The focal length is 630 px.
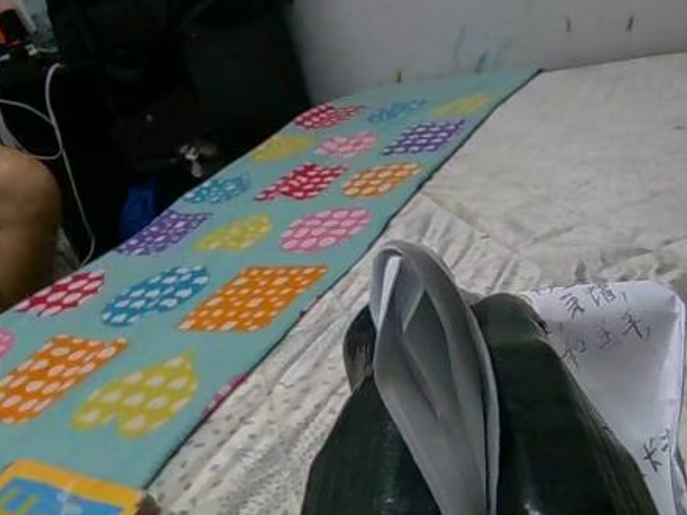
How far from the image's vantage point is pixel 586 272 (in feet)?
1.84

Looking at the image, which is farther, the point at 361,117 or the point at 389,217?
the point at 361,117

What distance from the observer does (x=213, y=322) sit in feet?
2.26

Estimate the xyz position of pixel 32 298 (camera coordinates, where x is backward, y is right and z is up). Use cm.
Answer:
(-89.9, -42.0, -5.8)

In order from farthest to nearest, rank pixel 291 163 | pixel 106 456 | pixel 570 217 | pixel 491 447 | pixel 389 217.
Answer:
pixel 291 163, pixel 389 217, pixel 570 217, pixel 106 456, pixel 491 447

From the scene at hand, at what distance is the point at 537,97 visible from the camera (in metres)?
1.10

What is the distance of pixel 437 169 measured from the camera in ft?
3.03

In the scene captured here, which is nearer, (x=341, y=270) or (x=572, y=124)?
(x=341, y=270)

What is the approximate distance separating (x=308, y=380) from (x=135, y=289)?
384mm

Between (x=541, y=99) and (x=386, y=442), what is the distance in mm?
1122

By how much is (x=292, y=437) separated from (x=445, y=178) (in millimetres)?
504

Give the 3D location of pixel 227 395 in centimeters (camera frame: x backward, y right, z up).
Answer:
(-55.6, -10.0, -12.1)

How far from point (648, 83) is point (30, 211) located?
1.06 metres

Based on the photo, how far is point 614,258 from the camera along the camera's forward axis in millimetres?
568

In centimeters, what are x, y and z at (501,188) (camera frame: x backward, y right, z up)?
(-79.4, 20.0, 8.7)

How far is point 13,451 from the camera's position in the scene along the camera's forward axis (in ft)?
1.88

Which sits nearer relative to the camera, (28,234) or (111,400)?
(111,400)

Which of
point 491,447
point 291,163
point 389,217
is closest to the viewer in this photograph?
point 491,447

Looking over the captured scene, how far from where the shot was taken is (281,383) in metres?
0.55

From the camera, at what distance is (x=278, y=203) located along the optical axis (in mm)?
961

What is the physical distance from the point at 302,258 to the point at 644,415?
0.67 meters

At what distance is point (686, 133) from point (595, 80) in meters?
0.36

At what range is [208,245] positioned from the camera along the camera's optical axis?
89.9cm
